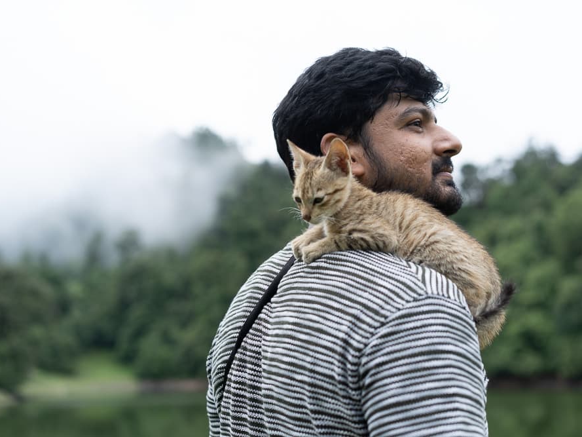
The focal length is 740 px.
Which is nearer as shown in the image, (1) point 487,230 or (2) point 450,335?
(2) point 450,335

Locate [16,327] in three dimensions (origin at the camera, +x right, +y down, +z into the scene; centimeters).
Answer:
(-2580, 1029, 7035)

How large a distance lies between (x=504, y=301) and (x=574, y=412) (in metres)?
33.4

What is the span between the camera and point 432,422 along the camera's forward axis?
1985mm

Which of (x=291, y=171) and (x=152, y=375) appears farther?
(x=152, y=375)

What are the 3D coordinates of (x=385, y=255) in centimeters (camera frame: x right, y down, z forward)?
(31, 12, 240)

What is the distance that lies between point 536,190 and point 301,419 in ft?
263

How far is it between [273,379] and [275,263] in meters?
0.74

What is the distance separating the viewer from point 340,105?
132 inches

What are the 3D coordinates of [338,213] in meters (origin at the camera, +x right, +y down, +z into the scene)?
(0.22, -0.02, 3.43)

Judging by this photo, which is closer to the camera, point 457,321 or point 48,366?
point 457,321

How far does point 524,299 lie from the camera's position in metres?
64.0

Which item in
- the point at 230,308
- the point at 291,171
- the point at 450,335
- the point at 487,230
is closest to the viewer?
the point at 450,335

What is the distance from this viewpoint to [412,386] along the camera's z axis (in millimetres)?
2024

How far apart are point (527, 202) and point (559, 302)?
18.2m

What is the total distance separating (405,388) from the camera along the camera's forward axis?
203 centimetres

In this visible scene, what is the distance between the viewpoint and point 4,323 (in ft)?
230

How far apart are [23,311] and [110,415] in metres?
31.6

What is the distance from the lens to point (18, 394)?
65.3 meters

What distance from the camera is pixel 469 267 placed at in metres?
3.12

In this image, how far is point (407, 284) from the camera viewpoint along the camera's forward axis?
7.14ft

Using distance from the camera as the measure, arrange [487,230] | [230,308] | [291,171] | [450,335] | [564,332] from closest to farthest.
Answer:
[450,335]
[230,308]
[291,171]
[564,332]
[487,230]

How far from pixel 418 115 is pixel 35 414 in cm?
4798
